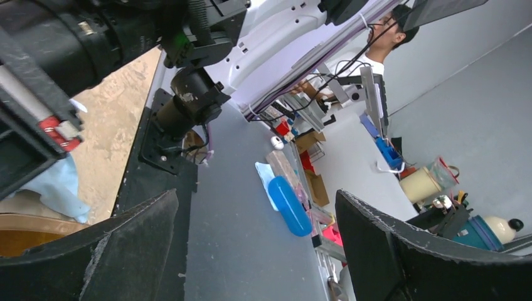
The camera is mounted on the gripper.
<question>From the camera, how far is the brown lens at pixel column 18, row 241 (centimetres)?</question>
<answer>25.2</answer>
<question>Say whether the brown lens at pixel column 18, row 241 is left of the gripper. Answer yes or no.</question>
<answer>yes</answer>
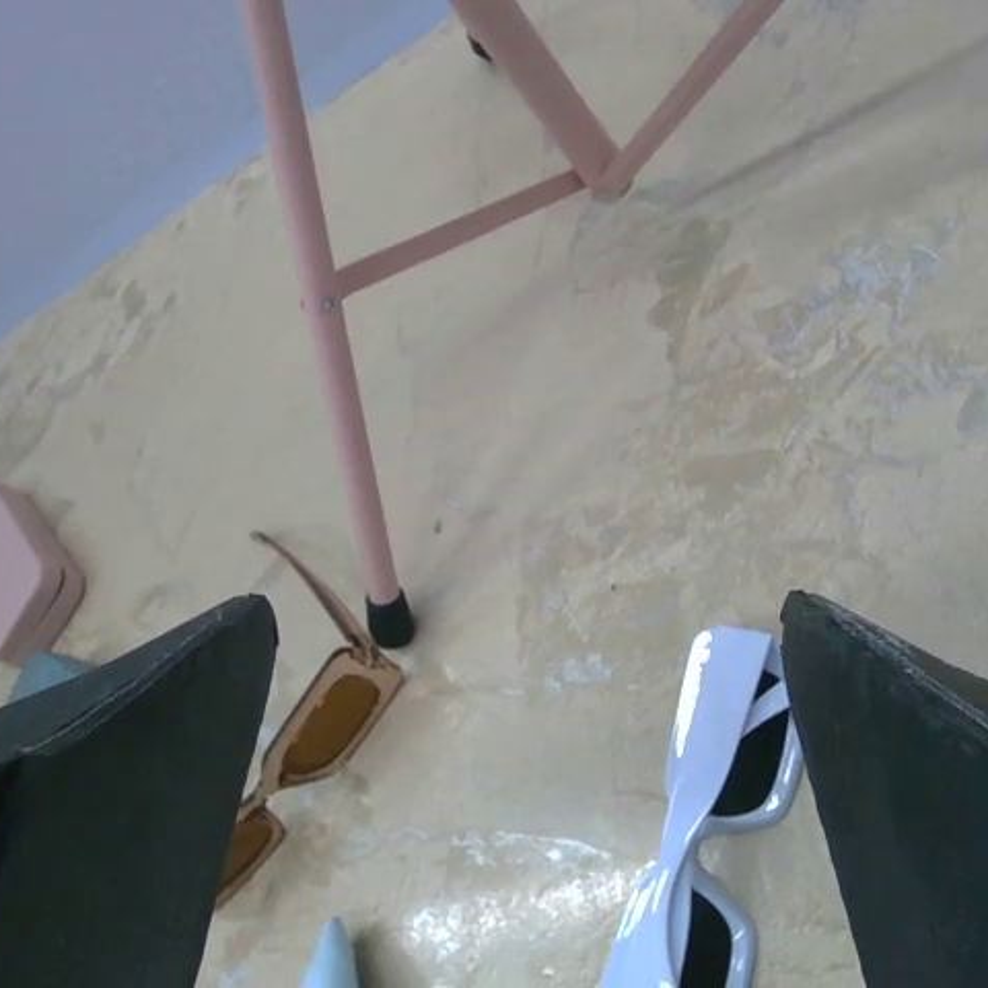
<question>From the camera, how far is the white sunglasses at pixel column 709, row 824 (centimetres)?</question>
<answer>28.9</answer>
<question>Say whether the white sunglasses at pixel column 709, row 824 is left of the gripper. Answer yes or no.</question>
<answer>no</answer>
